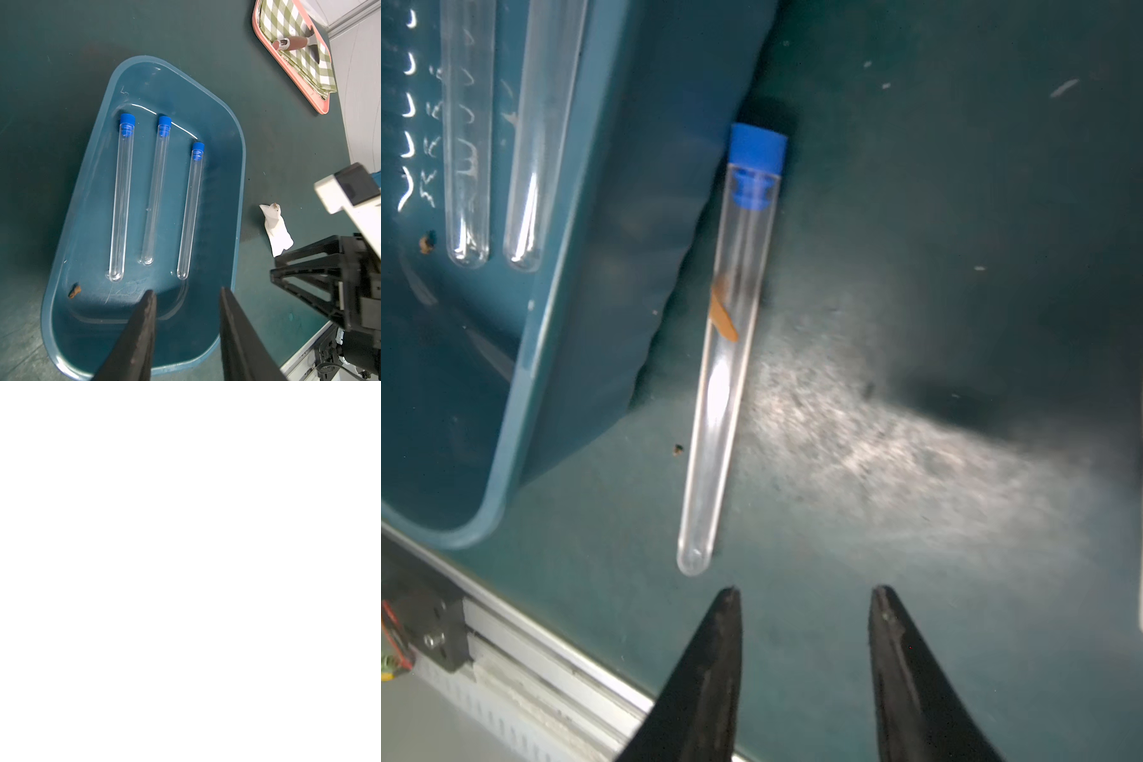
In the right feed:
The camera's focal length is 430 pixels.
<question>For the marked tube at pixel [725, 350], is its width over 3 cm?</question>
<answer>No.</answer>
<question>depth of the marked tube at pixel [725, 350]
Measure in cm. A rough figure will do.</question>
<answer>About 15 cm.</answer>
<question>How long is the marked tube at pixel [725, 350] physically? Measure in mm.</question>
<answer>About 170 mm.</answer>
